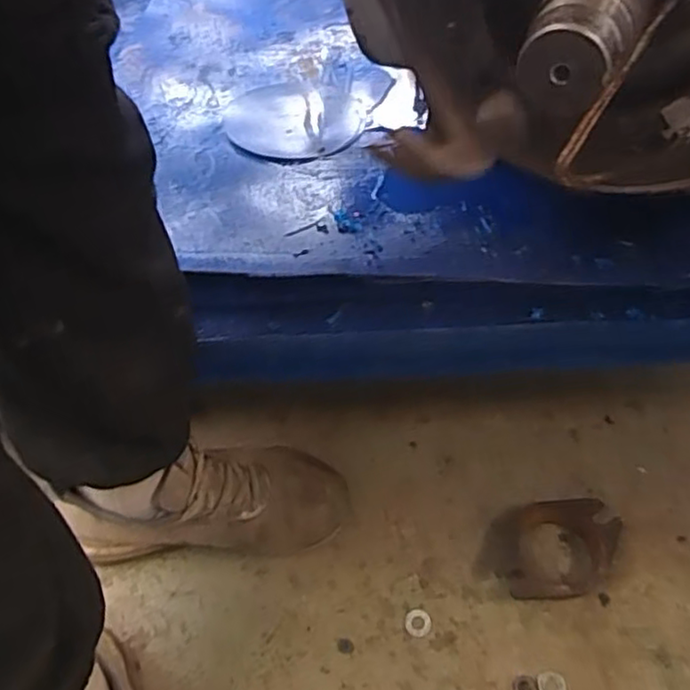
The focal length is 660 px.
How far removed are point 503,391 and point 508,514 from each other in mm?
160

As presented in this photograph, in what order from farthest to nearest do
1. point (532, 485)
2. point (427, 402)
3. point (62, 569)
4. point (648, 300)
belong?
point (427, 402), point (532, 485), point (648, 300), point (62, 569)

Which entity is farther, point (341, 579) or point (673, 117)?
point (341, 579)

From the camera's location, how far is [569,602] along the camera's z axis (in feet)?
2.071

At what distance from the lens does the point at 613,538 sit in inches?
25.10

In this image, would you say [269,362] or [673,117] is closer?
[673,117]

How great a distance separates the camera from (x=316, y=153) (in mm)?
737

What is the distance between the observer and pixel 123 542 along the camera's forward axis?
0.655 metres

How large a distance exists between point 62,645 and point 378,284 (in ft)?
1.240

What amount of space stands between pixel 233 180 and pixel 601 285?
38.9cm

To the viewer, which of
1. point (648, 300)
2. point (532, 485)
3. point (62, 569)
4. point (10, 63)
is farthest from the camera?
point (532, 485)

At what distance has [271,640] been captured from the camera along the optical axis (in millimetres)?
630

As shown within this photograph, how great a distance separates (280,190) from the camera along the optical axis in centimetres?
70.0

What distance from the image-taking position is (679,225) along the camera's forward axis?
23.90 inches

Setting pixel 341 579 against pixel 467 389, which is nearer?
pixel 341 579

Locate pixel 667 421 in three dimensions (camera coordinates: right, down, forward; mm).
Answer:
(362, 85, 742)

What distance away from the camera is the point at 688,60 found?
0.436 m

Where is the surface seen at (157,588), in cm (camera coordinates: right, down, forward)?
(-19.1, 24.8, 67.4)

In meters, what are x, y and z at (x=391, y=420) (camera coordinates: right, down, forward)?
(0.055, 0.088, 0.776)

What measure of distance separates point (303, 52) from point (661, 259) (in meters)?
0.555

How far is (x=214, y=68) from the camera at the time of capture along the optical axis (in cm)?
85.2

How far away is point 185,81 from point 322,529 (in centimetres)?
56.6

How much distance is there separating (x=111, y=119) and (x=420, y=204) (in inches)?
14.67
